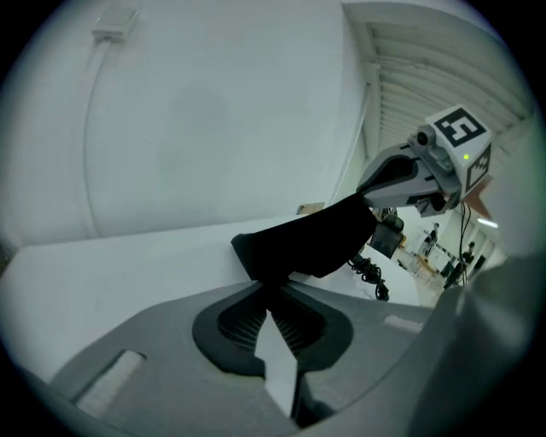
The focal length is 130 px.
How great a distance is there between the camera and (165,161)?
0.266 meters

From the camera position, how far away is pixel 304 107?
525 mm

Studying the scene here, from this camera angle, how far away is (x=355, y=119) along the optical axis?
1.155 meters

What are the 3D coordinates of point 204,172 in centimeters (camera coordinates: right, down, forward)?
(-19.9, -13.0, 35.5)

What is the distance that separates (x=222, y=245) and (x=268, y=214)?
1.389 ft

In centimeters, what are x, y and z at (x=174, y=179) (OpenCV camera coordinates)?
(-26.4, -10.0, 30.2)

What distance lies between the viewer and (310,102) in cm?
53.7

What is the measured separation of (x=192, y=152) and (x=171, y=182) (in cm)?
10.1

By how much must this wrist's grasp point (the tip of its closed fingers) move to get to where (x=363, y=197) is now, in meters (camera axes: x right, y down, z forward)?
(0.110, -0.076, 0.031)

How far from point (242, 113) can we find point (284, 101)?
22.2 centimetres

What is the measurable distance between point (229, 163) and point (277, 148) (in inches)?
9.83

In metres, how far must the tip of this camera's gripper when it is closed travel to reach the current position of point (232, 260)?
0.192

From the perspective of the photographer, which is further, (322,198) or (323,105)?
(322,198)

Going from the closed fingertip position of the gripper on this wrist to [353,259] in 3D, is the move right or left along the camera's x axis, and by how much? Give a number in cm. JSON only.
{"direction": "right", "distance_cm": 22.4}

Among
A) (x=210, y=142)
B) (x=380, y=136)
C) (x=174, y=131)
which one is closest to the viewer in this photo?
(x=174, y=131)

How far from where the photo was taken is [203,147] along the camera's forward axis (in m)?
0.318

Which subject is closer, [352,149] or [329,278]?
[329,278]

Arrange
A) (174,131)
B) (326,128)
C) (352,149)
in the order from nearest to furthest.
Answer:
(174,131)
(326,128)
(352,149)

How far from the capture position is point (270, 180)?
59.4cm

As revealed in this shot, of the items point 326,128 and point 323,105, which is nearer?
point 323,105

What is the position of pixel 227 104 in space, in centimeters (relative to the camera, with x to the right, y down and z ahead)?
(-12.6, -32.9, 30.0)

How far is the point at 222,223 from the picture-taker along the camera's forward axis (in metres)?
0.488

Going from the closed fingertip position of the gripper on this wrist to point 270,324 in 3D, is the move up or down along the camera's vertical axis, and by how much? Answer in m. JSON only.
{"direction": "down", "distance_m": 0.114}

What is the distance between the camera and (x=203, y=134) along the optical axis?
30.1 cm

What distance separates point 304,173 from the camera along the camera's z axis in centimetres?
82.1

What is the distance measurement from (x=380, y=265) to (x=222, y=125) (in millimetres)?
723

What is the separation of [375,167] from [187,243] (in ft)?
1.292
